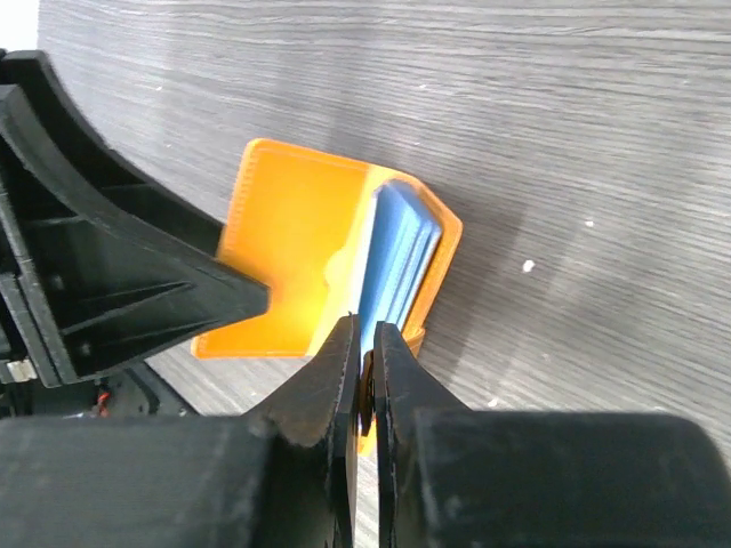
[request] Of the surface at [197, 81] and the surface at [691, 408], which lies nearer to the camera?
a: the surface at [691, 408]
b: the surface at [197, 81]
[reply] a
[request] Of the surface at [33, 70] and the surface at [616, 496], which lies nearer to the camera?
a: the surface at [616, 496]
b: the surface at [33, 70]
[reply] a
[request] Of the surface at [568, 188] and the surface at [384, 106], which lies nearer to the camera?
a: the surface at [384, 106]
b: the surface at [568, 188]
[reply] b
[request] So how far is the surface at [384, 106] from the surface at [691, 408]?
a: 18 centimeters
b: 9 centimeters
[reply] a
